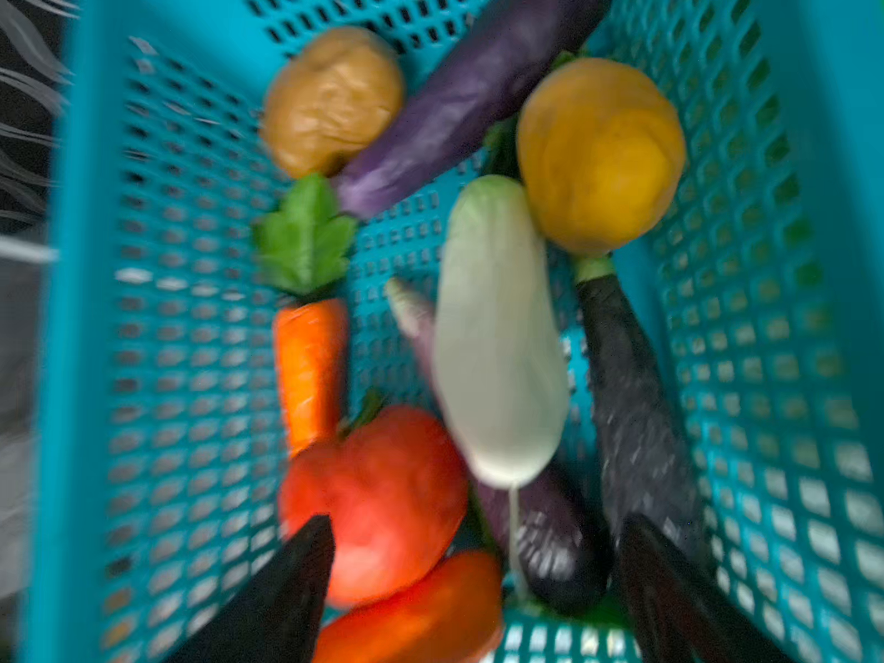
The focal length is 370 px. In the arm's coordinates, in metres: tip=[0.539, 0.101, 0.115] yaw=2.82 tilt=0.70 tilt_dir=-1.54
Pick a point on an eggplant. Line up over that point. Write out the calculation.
Eggplant: at (493, 68)
Where the gripper would land: (510, 487)
Error right in the picture ≈ -0.002 m
Error up in the picture ≈ 0.168 m
Picture right, in the arm's axes = (cos(yaw), sin(yaw)) = (cos(2.82), sin(2.82)) = (-0.949, 0.316)
Picture up, in the arm's axes = (-sin(yaw), cos(yaw)) = (-0.316, -0.949)
Move = error right × picture right + error up × picture up = -0.002 × (-0.949, 0.316) + 0.168 × (-0.316, -0.949) = (-0.051, -0.160) m
Goal = tip + move = (0.539, 0.101) + (-0.051, -0.160) = (0.488, -0.059) m
Distance to move = √((-0.051)² + (-0.160)²) = 0.168 m
Lined up before moving (within 0.02 m)? 0.168 ≥ 0.02, so no
